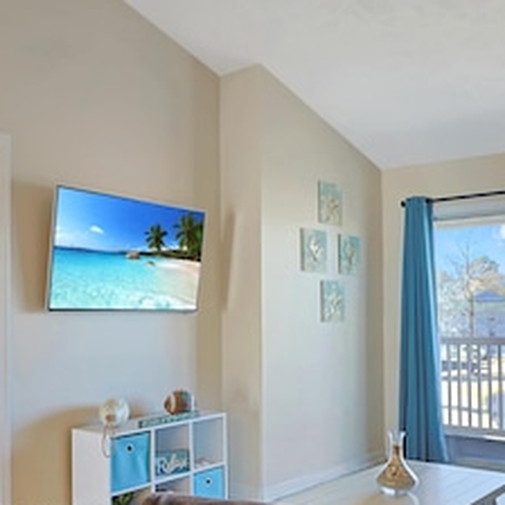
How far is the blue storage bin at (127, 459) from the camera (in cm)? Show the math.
Edges: (130, 433), (129, 490)
Actual span ≈ 30.5 cm
Span in the image = √((130 − 129)² + (490 − 433)²) = 57 px
Focal length ≈ 640 px
Depth = focal length × actual span ÷ span in the image = 640 × 30.5 ÷ 57 = 342.5 cm
